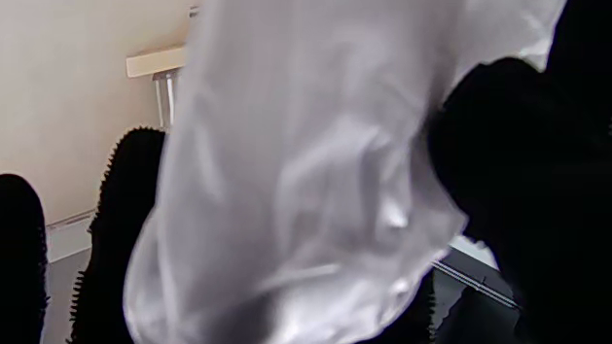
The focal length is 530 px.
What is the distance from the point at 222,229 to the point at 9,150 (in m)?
0.611

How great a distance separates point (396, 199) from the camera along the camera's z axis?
9.3 centimetres

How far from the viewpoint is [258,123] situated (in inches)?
3.37

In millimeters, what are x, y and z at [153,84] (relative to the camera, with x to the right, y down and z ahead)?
(-207, -119, 705)

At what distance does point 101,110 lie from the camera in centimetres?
66.2

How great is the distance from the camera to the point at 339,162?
0.089 meters

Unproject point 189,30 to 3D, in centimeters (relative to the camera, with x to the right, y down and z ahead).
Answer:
(-15.9, -19.1, 71.6)

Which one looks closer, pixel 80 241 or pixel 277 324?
pixel 277 324

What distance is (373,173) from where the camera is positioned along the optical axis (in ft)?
0.298

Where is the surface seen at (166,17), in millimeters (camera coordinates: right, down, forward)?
(-183, -201, 687)

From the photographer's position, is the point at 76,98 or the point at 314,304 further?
the point at 76,98

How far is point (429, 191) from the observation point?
9.4 cm

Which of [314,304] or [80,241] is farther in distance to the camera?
[80,241]

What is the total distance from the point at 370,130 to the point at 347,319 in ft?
0.107

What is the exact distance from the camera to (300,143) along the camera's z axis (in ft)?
0.285

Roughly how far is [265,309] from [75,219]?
2.199 ft

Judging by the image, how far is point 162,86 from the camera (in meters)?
0.716

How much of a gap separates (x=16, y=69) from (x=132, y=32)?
6.02 inches

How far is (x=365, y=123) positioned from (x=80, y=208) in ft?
2.226

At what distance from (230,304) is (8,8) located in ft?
1.926

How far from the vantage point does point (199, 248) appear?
3.37 inches
